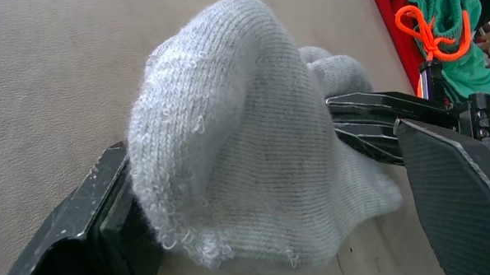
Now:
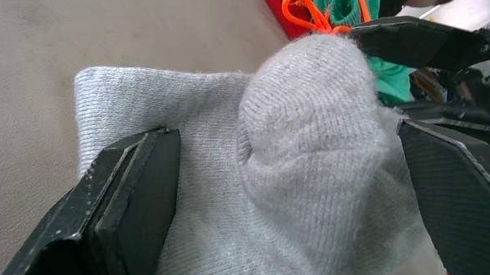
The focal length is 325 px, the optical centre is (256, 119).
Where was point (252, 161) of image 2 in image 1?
hidden
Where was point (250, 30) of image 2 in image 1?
[369, 34]
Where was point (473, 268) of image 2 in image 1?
on the gripper
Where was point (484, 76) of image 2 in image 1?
out of view
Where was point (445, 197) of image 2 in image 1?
on the gripper
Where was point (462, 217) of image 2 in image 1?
on the gripper
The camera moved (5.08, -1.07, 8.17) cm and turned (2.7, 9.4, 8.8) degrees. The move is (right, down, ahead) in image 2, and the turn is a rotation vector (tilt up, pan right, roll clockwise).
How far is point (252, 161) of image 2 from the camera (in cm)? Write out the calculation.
Same point in image 1: hidden, so can't triangulate
Estimated depth ≈ 9.6 cm
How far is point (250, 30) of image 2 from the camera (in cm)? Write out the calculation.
Same point in image 1: (369, 34)
Lens distortion: small
Corrected for the turn = (369, 34) rotated by (-2.7, -9.4, -8.8) degrees = (299, 42)
Shift in x = 299 - 250 = 49 px
Pixels from centre = 299 - 256 = 43 px
Depth = (focal length × move right - pixels from centre × move ahead) / shift = (325 × 5.08 - 43 × 8.17) / 49 = (1651 - 351.31) / 49 = 1299.69 / 49 = 26.5 cm
